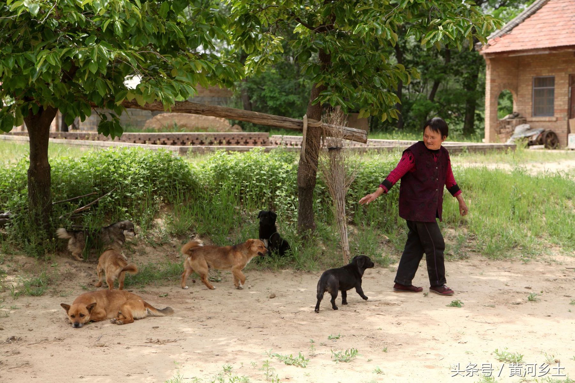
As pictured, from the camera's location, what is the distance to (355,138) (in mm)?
7688

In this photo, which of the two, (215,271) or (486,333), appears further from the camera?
(215,271)

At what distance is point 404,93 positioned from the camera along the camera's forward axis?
32719 millimetres

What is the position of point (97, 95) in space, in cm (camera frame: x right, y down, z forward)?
(-180, -91, 541)

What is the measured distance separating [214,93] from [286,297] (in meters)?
23.1

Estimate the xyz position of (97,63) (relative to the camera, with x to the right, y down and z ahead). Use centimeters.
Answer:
(-152, -103, 457)

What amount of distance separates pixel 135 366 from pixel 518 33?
65.6 feet

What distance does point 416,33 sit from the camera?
620 cm

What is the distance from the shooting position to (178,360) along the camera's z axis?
4395 millimetres

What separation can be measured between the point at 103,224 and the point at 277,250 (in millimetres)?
2458

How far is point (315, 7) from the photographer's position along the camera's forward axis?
8.14 metres

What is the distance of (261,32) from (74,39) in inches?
140

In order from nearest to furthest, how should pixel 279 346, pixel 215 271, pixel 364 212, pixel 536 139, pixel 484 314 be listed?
pixel 279 346 < pixel 484 314 < pixel 215 271 < pixel 364 212 < pixel 536 139

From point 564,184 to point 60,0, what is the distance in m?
9.28

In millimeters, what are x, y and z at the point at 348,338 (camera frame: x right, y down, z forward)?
(527, 1266, 4918)

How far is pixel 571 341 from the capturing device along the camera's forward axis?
4.84 metres

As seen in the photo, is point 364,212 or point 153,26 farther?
point 364,212

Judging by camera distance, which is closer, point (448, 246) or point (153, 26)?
point (153, 26)

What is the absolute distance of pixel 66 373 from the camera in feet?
13.5

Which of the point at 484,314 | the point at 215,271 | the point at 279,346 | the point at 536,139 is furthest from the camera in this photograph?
the point at 536,139

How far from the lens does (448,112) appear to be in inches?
1161

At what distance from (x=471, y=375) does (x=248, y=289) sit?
10.6ft

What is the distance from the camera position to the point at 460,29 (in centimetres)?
574
